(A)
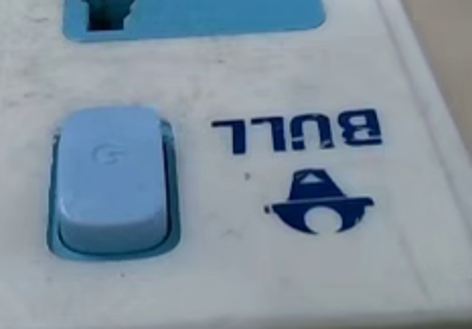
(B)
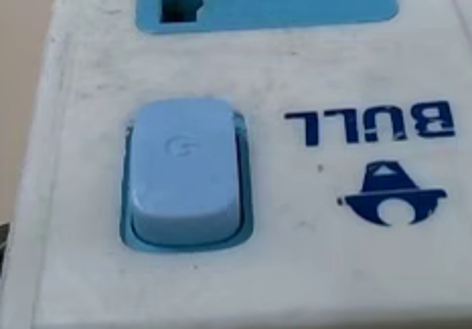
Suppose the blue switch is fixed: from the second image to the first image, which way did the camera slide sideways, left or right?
Right.
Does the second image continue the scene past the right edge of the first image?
No.
